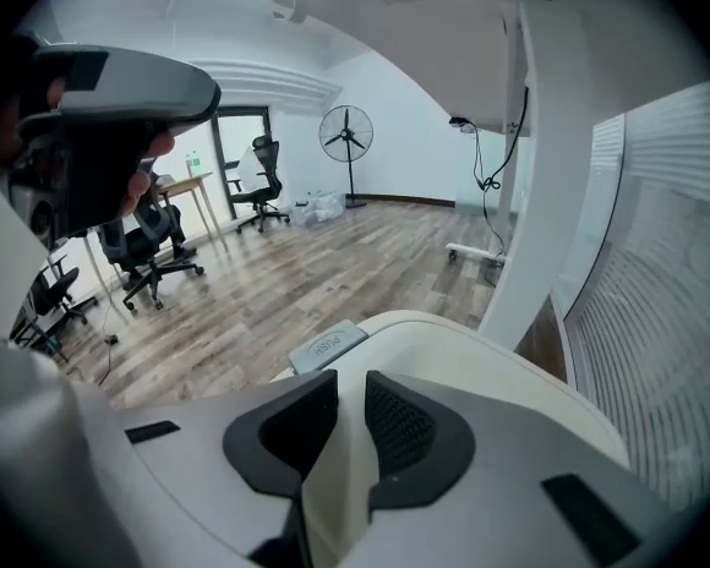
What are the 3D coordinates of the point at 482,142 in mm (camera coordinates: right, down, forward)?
(1416, -1564, 1486)

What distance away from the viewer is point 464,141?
163.7cm

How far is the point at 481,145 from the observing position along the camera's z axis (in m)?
1.51

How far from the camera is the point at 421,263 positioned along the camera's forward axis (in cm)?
98.4

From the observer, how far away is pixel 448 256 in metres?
1.03

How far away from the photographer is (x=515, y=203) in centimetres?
166.2

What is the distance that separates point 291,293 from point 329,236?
0.74 metres

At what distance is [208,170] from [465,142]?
3165 millimetres

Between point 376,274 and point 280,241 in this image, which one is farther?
point 280,241

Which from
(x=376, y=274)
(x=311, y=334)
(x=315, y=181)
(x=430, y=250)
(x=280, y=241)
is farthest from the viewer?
(x=315, y=181)

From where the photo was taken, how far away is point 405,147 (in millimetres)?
2088

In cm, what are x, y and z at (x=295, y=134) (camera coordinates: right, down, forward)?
(-92.9, -230.4, 230.7)

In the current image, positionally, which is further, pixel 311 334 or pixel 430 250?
pixel 430 250

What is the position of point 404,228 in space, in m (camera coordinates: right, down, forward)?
(0.423, -0.476, 1.508)

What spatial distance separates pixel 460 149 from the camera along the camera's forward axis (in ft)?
5.63

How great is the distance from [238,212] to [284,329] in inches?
91.93

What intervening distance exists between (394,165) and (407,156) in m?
0.23

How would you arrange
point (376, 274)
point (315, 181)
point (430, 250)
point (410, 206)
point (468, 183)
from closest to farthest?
1. point (376, 274)
2. point (430, 250)
3. point (468, 183)
4. point (410, 206)
5. point (315, 181)

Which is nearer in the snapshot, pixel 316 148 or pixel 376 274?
pixel 376 274

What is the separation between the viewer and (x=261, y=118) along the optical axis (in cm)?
195.4

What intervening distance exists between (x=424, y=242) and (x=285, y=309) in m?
0.98

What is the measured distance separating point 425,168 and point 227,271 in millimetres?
2512

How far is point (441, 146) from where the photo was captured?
1.84 meters
